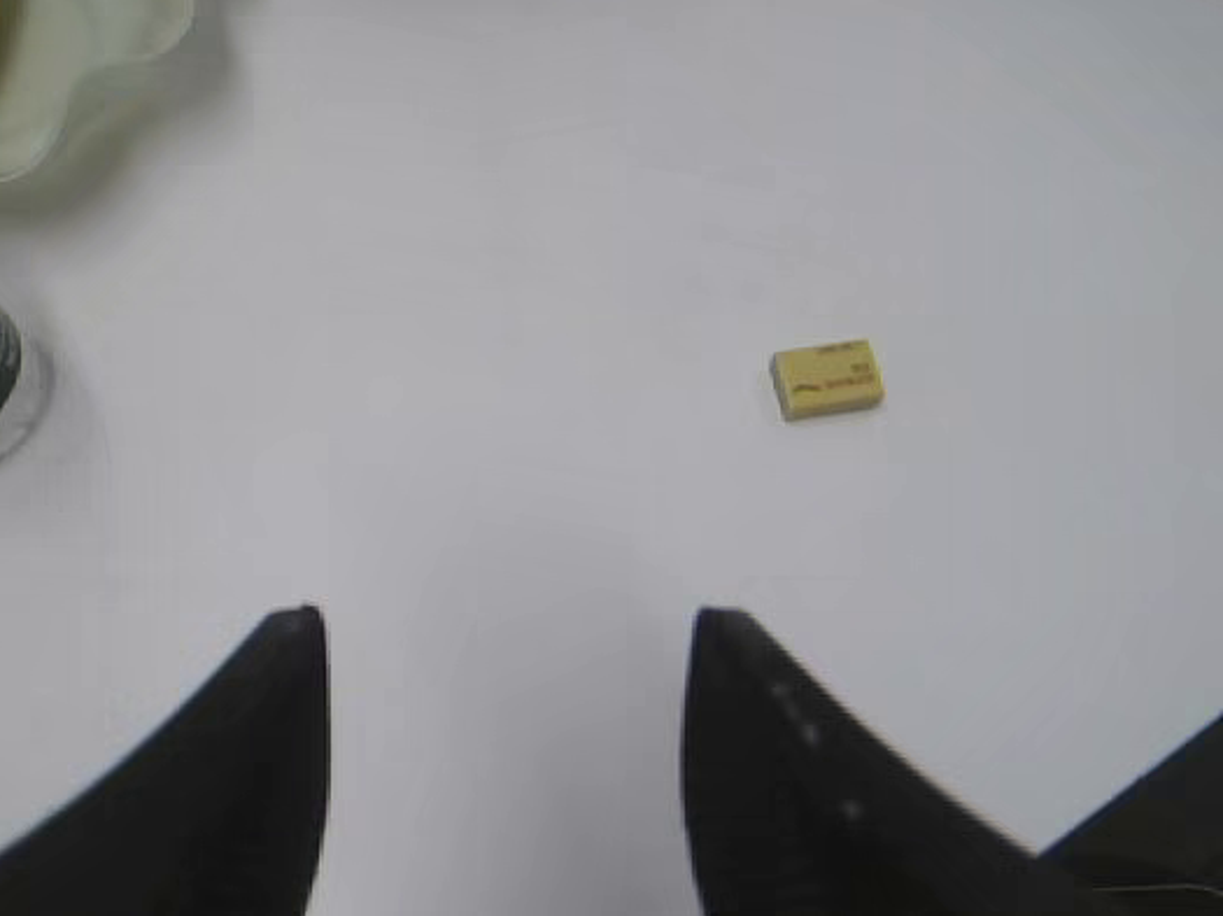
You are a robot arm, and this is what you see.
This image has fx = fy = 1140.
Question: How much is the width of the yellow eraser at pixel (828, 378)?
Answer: Approx. 2.4 cm.

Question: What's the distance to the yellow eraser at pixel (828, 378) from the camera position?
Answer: Approx. 37.6 cm.

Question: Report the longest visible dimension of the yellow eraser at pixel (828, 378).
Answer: Approx. 3.4 cm.

